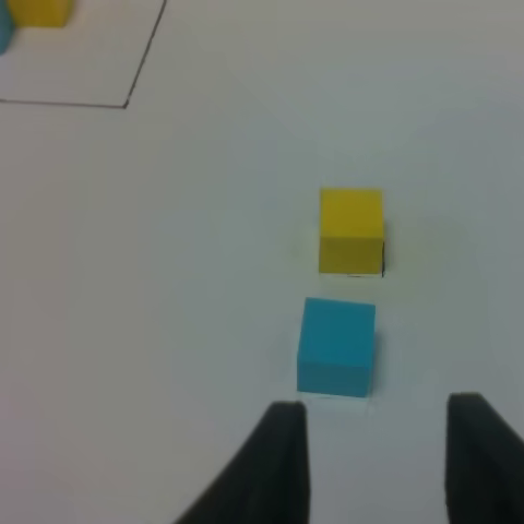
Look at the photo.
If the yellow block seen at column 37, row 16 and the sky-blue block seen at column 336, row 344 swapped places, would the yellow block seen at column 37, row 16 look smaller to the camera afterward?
no

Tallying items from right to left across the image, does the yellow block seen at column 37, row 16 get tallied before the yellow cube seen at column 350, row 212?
no

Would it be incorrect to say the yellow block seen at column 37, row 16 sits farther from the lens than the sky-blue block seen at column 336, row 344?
no

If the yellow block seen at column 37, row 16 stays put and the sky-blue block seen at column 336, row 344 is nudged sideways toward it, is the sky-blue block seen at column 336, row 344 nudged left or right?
left

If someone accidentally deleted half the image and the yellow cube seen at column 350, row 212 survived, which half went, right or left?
left

